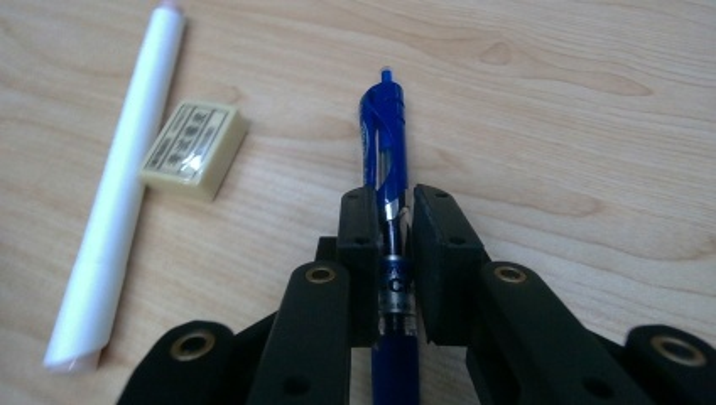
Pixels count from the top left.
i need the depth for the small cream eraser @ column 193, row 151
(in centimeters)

The depth is 11.7cm.

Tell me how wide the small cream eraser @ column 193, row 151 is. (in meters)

Best guess: 0.025m.

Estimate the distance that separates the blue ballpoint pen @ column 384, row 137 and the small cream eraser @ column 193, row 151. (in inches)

The distance is about 2.4in.

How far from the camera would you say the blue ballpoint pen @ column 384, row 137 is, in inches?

I'd say 4.3in.

